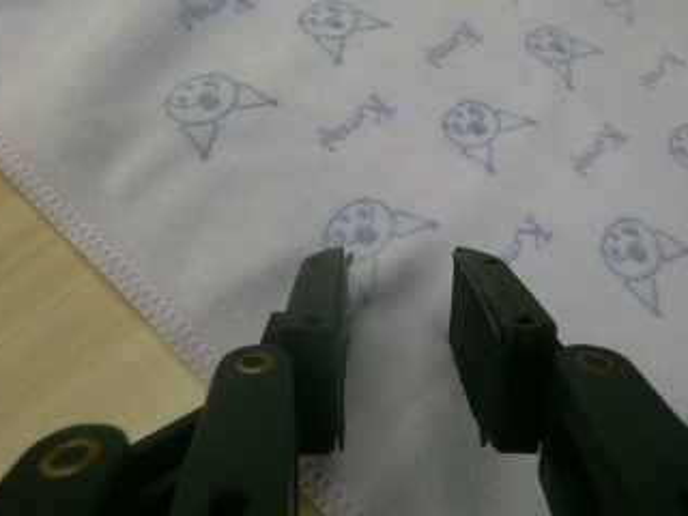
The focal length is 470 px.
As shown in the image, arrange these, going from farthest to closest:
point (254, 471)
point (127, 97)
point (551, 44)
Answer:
point (551, 44)
point (127, 97)
point (254, 471)

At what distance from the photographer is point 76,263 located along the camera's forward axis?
11.7 cm

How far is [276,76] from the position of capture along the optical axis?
0.521 ft

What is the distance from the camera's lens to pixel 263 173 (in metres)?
0.138

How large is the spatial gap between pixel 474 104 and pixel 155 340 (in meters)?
0.135

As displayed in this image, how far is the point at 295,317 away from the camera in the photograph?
3.07 inches

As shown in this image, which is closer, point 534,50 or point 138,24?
point 138,24

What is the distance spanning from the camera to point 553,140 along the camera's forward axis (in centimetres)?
17.3

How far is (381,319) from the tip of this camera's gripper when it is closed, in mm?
11

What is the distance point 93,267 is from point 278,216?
0.048m

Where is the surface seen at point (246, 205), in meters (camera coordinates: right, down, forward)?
(-0.027, -0.015, 0.131)

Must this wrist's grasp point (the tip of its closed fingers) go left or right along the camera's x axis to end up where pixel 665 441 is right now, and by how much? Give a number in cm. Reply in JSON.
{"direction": "right", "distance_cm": 2.5}

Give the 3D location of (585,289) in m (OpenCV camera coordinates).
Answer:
(0.078, 0.010, 0.149)

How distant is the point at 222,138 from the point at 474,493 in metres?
0.114

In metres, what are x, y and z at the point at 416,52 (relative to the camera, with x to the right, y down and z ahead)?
(0.027, -0.078, 0.177)

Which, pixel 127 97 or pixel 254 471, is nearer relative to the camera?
pixel 254 471

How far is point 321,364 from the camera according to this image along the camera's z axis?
0.244ft

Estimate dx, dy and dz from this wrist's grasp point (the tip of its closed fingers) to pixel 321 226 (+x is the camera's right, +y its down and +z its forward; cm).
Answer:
(-1.9, -1.6, 2.0)

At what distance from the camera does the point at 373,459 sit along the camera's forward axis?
10.0 cm

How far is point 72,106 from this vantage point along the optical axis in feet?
0.416

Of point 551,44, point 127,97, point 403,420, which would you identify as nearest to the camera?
point 403,420

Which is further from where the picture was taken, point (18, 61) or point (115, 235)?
point (18, 61)

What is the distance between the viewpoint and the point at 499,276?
0.090m

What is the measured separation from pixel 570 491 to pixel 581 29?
0.679 ft

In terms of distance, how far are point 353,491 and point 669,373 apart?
0.109 metres

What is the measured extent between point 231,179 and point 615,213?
133mm

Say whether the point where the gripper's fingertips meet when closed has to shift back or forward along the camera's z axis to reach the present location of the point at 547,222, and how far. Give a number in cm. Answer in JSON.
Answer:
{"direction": "forward", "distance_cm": 4.5}
